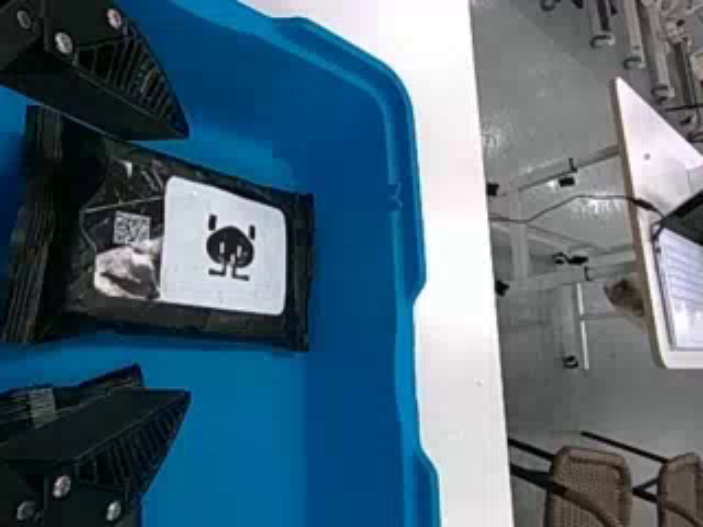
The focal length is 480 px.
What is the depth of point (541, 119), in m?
2.341
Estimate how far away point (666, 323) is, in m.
0.878
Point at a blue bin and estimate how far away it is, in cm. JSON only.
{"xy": [297, 453], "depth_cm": 25.6}
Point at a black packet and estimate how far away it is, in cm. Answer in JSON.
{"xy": [161, 247], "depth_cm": 20.2}
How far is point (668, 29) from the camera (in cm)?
383.6
